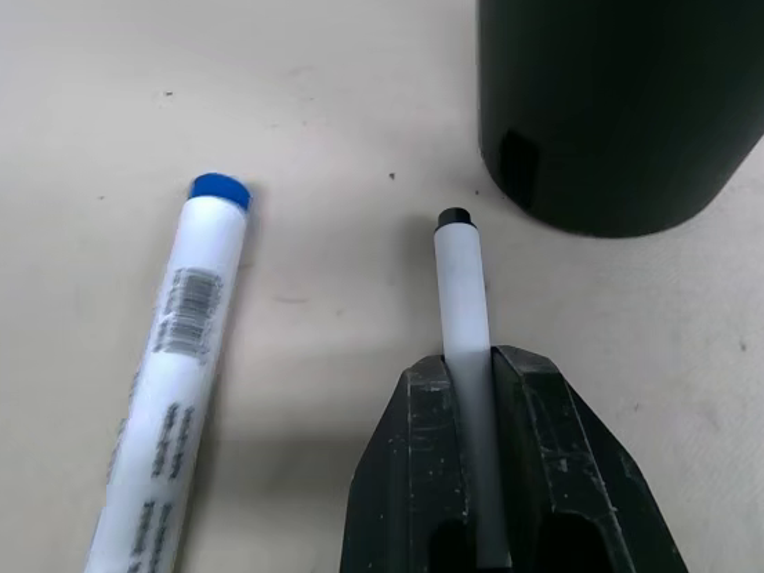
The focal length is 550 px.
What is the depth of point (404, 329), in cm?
11.5
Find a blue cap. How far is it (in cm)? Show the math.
Location: (212, 184)
Endpoints: (192, 183), (249, 197)
Apparent span = √((249 − 192)² + (197 − 183)²) = 59 px
Physical span ≈ 1.3 cm
Distance from the camera = focal length × physical span ÷ apparent span = 550 × 1.3 ÷ 59 = 12.1 cm
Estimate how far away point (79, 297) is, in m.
0.121
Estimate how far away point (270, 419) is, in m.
0.107
